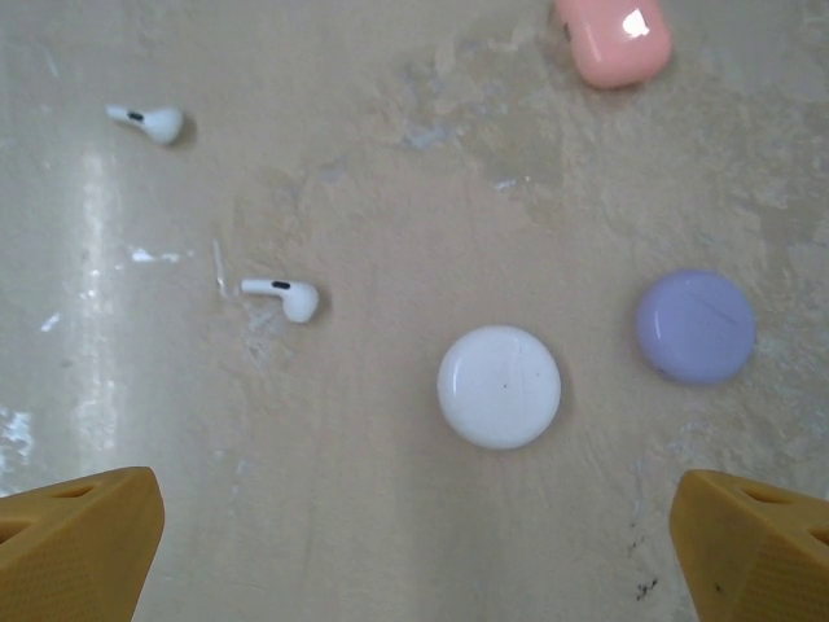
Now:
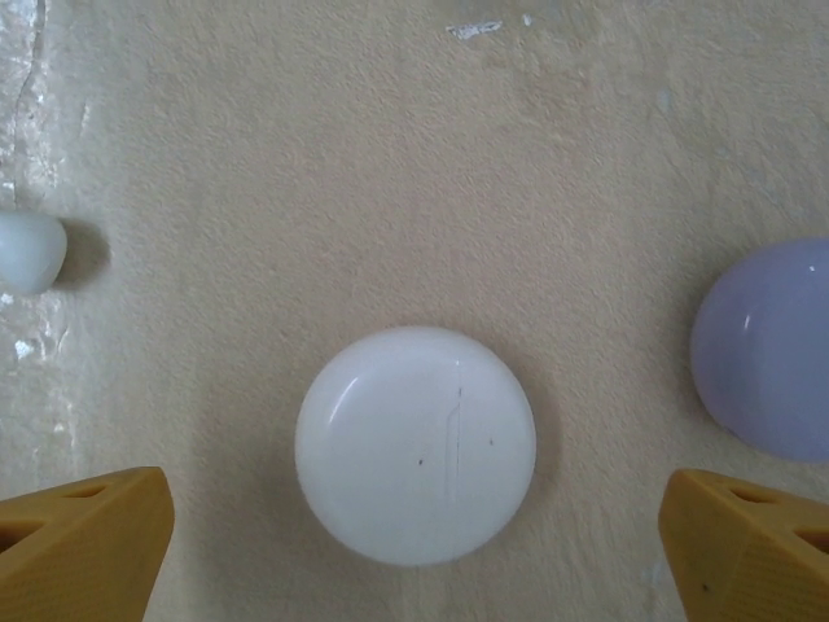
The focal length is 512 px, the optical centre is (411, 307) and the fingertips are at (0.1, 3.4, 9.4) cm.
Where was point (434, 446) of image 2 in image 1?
[510, 378]
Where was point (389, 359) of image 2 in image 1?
[482, 338]
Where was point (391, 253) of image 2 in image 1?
[473, 293]
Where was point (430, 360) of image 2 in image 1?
[503, 337]
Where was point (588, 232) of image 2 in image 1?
[572, 277]
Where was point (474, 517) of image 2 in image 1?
[533, 414]
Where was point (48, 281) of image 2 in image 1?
[309, 316]
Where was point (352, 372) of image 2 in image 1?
[465, 346]
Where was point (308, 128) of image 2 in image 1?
[426, 236]
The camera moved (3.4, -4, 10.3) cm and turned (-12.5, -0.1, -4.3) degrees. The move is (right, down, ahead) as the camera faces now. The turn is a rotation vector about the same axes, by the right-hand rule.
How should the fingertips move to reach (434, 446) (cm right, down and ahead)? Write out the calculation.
Match in image 1: (510, 378)
Lens distortion: small
With the camera's turn undone = (510, 378) rotated by (12.5, 0.1, 4.3) degrees = (509, 273)
Disparity in y = 273 − 446 = -173 px
Pixels from centre = 273 − 307 = -34 px
Depth = (focal length × move down − pixels from centre × move ahead) ÷ disparity = (512 × (-4) − (-34) × 10.3) ÷ (-173) = (-2048 − (-350.2)) ÷ (-173) = -1697.8 ÷ (-173) = 9.8 cm
Right of the camera = (x − centre x) × depth ÷ focal length = (434 − 411) × 9.8 ÷ 512 = 0.4 cm
Down from the camera = (y − centre y) × depth ÷ focal length = (446 − 307) × 9.8 ÷ 512 = 2.7 cm
Offset = (right, down, depth) − fingertips = (0.4, 2.7, 9.8) − (0.1, 3.4, 9.4) = (0.3, -0.7, 0.4) cm
Between the fingers? maybe
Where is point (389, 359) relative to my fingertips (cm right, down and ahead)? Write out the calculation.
Match in image 1: (482, 338)
Lens distortion: small
With the camera's turn undone = (482, 338) rotated by (12.5, 0.1, 4.3) degrees = (485, 231)
Disparity in y = 231 − 359 = -128 px
Pixels from centre = 231 − 307 = -76 px
Depth = (focal length × move down − pixels from centre × move ahead) ÷ disparity = (512 × (-4) − (-76) × 10.3) ÷ (-128) = (-2048 − (-782.8)) ÷ (-128) = -1265.2 ÷ (-128) = 9.9 cm
Right of the camera = (x − centre x) × depth ÷ focal length = (389 − 411) × 9.9 ÷ 512 = -0.4 cm
Down from the camera = (y − centre y) × depth ÷ focal length = (359 − 307) × 9.9 ÷ 512 = 1.0 cm
Offset = (right, down, depth) − fingertips = (-0.4, 1.0, 9.9) − (0.1, 3.4, 9.4) = (-0.5, -2.4, 0.5) cm
Between the fingers? no
